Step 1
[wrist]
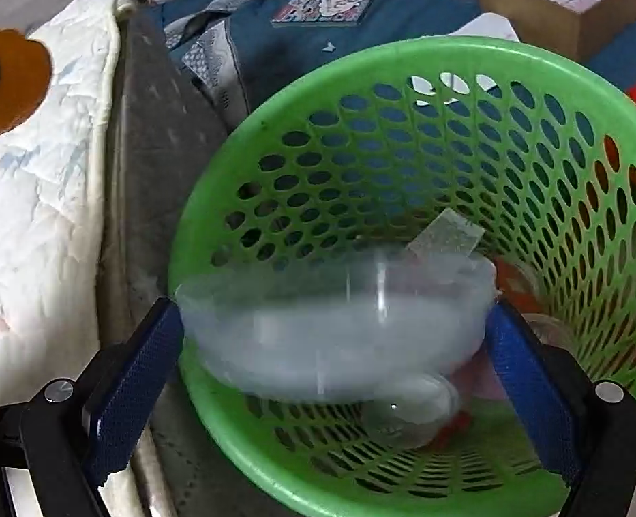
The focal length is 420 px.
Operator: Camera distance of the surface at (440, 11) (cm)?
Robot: 65.4 centimetres
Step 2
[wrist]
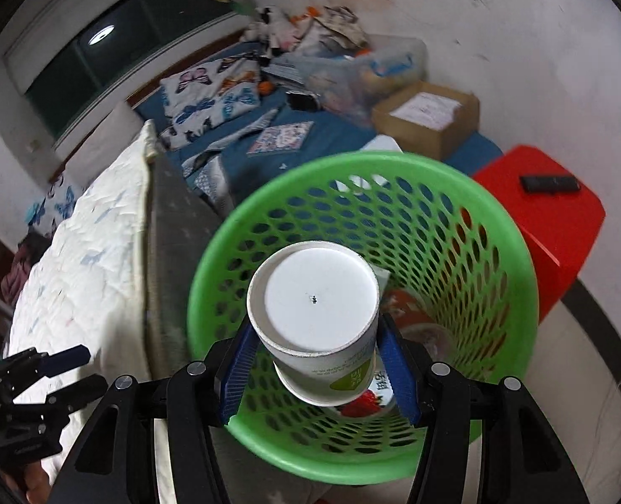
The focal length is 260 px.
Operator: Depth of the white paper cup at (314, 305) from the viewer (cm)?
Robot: 9.9 centimetres
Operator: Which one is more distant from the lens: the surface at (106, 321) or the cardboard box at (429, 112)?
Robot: The cardboard box at (429, 112)
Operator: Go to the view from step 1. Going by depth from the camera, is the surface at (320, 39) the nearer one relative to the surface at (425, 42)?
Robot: No
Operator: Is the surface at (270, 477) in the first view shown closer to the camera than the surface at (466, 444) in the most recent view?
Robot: No
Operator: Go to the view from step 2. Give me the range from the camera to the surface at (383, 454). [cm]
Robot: 11.1 centimetres
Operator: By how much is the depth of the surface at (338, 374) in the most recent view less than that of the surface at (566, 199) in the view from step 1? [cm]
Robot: 15.2 centimetres
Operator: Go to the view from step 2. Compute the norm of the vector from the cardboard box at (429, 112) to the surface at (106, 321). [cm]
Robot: 82.0 centimetres
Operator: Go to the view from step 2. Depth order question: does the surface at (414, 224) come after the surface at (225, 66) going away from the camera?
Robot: No
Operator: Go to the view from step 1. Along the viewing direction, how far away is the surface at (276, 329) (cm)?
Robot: 12.9 centimetres
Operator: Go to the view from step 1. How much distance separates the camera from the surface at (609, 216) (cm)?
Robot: 21.1 centimetres
